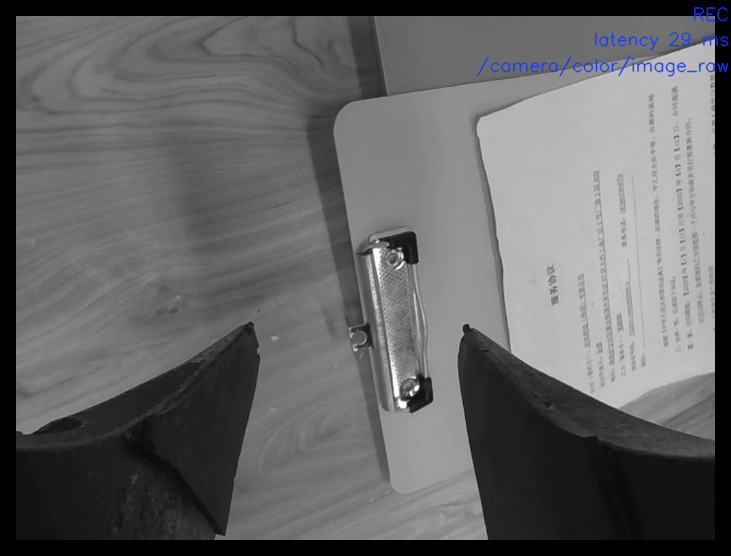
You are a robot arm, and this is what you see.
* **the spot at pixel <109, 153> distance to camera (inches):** 7.9
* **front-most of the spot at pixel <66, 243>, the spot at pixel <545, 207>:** spot at pixel <66, 243>
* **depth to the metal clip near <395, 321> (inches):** 9.3
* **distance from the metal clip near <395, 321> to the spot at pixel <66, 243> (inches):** 6.0
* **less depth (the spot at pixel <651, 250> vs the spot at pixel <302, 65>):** spot at pixel <302, 65>
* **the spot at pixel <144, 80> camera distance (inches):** 7.8
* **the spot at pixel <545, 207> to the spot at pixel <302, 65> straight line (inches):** 5.9
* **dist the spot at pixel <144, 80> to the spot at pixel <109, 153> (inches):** 1.3
